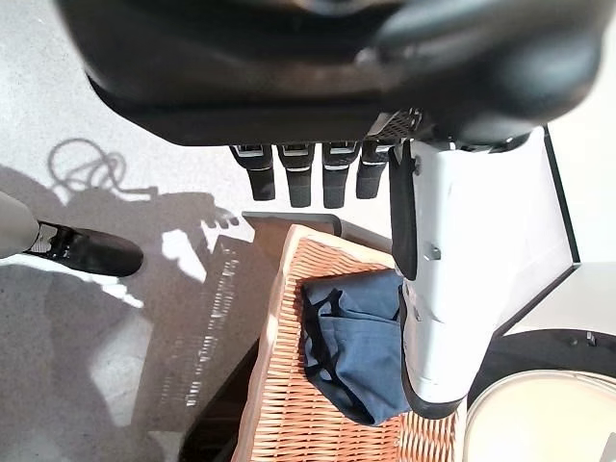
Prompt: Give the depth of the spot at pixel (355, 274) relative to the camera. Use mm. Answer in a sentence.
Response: The camera is separated from the spot at pixel (355, 274) by 285 mm.

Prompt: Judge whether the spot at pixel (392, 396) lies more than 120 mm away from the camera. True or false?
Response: True.

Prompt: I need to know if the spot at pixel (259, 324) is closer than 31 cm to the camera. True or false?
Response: False.

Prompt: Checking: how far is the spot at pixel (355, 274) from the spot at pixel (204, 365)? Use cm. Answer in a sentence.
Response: A string stretched from the spot at pixel (355, 274) to the spot at pixel (204, 365) would measure 31.5 cm.

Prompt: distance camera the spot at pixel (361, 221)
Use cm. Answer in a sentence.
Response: The estimated depth of the spot at pixel (361, 221) from the camera is 66.7 cm.

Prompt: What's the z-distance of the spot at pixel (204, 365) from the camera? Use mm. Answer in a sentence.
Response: Along the camera's viewing axis, the spot at pixel (204, 365) is 463 mm out.

